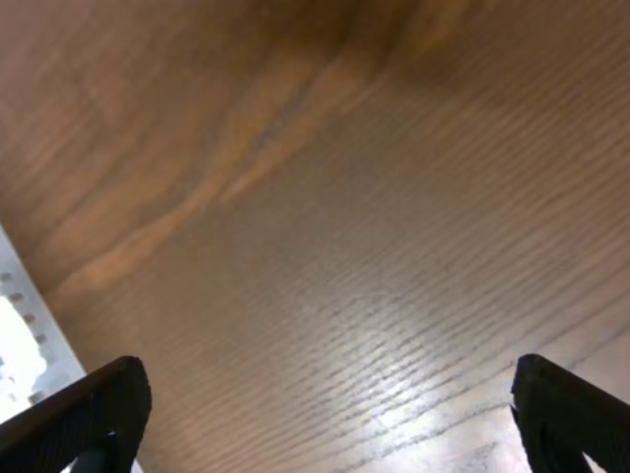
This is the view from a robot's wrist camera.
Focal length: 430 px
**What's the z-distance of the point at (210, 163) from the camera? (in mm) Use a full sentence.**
The distance between the lens and the point at (210, 163) is 219 mm.

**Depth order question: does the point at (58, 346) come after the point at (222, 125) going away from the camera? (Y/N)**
Y

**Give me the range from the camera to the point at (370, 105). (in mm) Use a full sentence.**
The distance from the camera to the point at (370, 105) is 197 mm.

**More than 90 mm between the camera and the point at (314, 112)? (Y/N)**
Y

